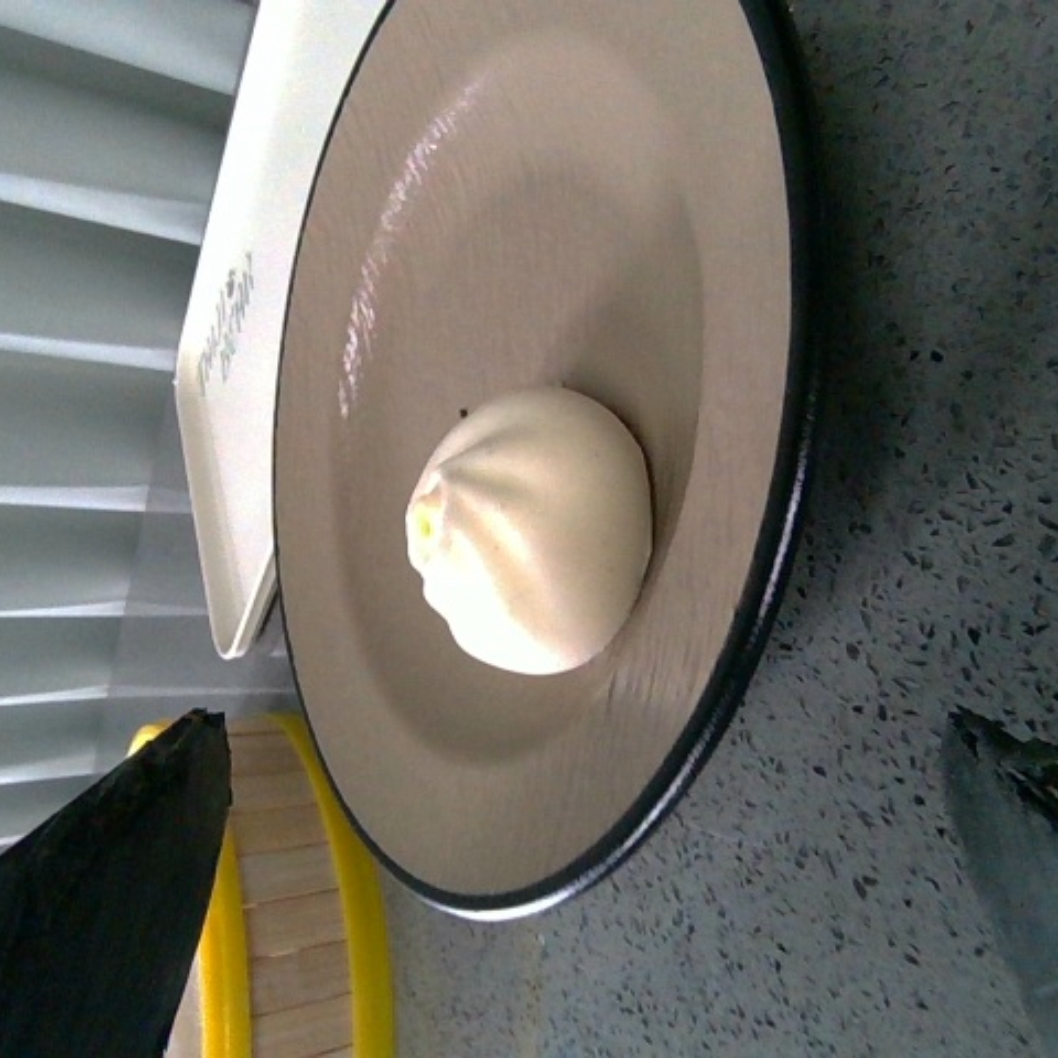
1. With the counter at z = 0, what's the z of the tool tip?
Roughly 0.076 meters.
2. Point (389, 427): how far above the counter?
Roughly 0.024 meters.
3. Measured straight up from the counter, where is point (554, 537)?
Roughly 0.046 meters.
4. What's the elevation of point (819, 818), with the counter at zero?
Roughly 0.000 meters.
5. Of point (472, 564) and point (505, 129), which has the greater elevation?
Point (472, 564).
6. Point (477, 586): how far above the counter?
Roughly 0.054 meters.
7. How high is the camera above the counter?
Roughly 0.135 meters.
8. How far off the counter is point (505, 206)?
Roughly 0.019 meters.
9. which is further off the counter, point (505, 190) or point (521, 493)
Point (521, 493).
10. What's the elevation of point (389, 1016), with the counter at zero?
Roughly 0.000 meters.
